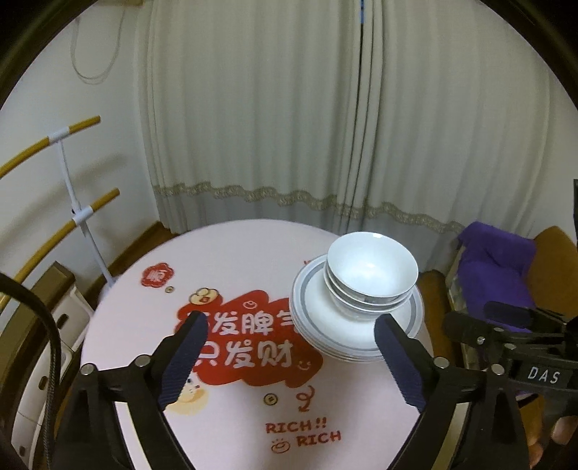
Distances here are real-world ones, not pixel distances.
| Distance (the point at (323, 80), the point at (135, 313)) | 43 inches. |
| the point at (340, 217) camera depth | 46 inches. |
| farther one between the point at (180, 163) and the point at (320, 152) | The point at (180, 163). |
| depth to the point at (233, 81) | 39 inches. |
